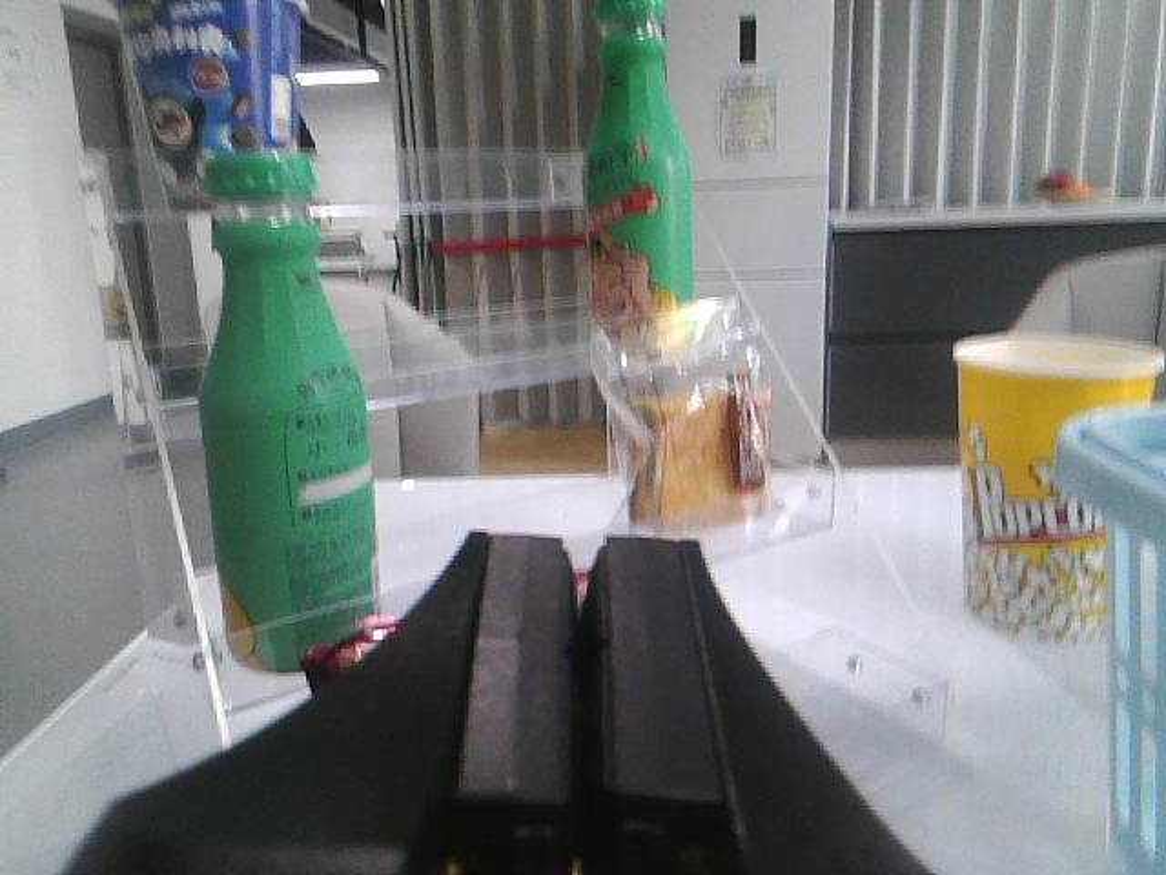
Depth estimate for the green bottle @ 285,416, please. In this image, the depth of the green bottle @ 285,416 is roughly 34.5 centimeters.
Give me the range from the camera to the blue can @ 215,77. The blue can @ 215,77 has a depth from the camera of 44.3 centimeters.
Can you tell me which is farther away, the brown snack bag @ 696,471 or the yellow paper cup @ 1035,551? Of the brown snack bag @ 696,471 and the yellow paper cup @ 1035,551, the one sitting further away is the yellow paper cup.
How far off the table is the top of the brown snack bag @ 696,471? The top of the brown snack bag @ 696,471 is 17.6 centimeters above the table.
